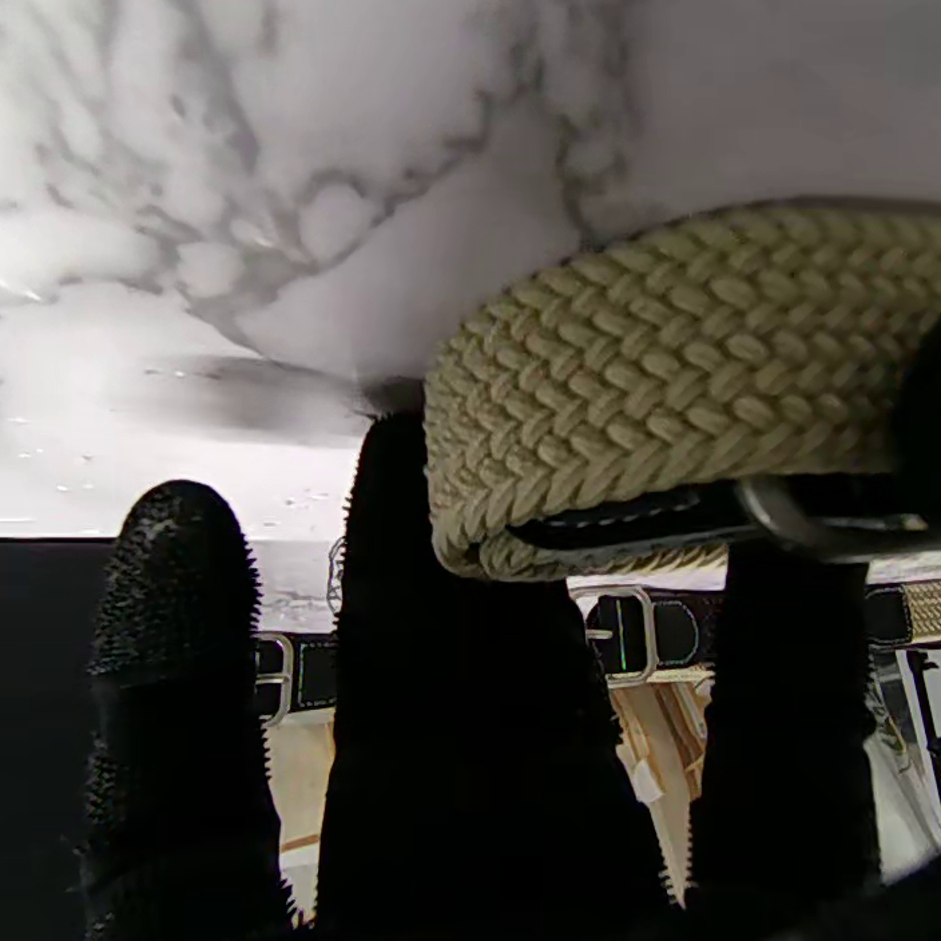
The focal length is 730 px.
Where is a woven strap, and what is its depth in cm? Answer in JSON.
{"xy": [689, 358], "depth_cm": 8.4}
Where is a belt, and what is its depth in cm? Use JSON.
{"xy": [647, 623], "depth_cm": 31.9}
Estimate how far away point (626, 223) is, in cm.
8.7
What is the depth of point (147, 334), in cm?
9.9
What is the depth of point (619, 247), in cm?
8.8
